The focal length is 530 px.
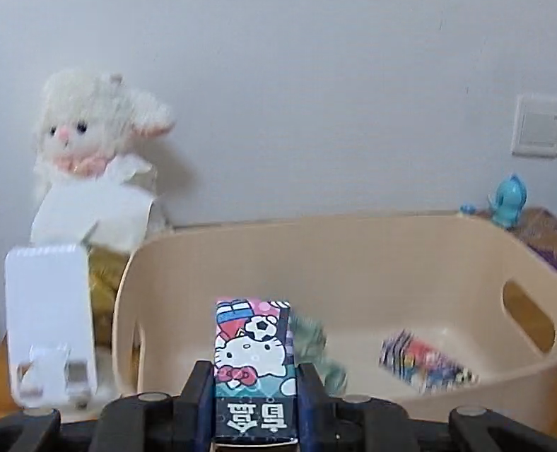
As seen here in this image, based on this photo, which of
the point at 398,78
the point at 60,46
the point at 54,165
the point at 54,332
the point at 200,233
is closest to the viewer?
the point at 54,332

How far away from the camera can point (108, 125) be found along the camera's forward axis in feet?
1.730

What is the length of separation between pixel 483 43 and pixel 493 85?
0.063 meters

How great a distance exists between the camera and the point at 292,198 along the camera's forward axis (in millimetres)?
707

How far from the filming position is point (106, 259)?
463 mm

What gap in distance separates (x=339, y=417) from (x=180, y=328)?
0.336 metres

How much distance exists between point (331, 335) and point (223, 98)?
1.077ft

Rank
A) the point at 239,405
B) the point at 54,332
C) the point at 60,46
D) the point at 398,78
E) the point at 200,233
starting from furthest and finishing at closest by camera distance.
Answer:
the point at 398,78, the point at 60,46, the point at 200,233, the point at 54,332, the point at 239,405

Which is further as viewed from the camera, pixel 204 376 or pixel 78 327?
pixel 78 327

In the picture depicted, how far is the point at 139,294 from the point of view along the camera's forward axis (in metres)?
0.367

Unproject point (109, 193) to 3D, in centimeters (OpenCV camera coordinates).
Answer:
(-16.0, -3.2, 48.3)

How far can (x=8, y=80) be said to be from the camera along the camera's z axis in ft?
1.890

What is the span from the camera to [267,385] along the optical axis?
131mm

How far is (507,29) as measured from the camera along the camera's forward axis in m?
0.650

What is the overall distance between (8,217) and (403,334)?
52.6 cm

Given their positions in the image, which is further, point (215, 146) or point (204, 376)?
point (215, 146)

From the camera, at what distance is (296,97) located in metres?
0.651

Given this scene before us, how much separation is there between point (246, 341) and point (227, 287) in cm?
28.6

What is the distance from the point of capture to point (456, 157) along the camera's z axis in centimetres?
72.0

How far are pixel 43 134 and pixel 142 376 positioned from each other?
311mm

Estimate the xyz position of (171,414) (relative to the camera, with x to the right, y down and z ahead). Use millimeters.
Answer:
(-22, 39, 104)

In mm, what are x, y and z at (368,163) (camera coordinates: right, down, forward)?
(121, -85, 703)
